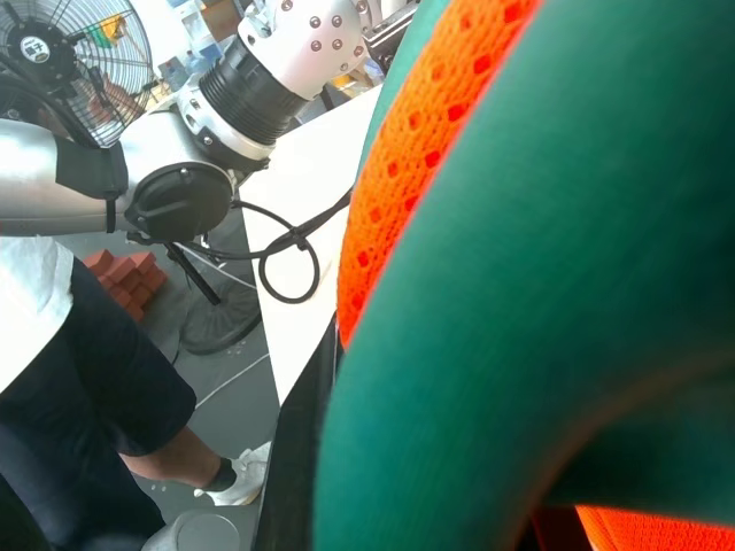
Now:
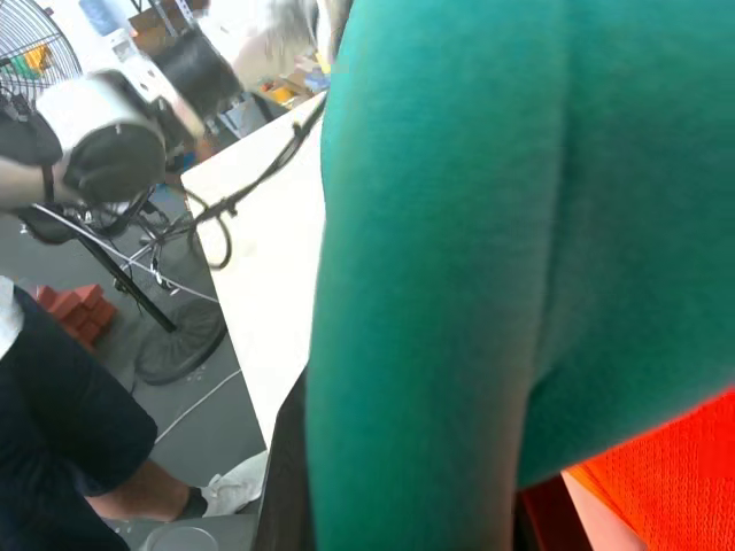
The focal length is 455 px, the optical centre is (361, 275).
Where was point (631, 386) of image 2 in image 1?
out of view
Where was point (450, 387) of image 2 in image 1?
out of view
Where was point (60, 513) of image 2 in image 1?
[101, 475]
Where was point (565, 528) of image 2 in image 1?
on the gripper
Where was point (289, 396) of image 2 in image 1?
on the gripper
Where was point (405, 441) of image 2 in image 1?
out of view
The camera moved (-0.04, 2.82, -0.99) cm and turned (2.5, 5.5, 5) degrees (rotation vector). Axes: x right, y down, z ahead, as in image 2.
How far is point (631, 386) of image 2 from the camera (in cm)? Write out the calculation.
Same point in image 1: out of view, so can't triangulate
Depth ≈ 5.9 cm
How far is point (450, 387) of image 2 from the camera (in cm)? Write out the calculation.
Same point in image 1: out of view, so can't triangulate
Depth ≈ 5.4 cm
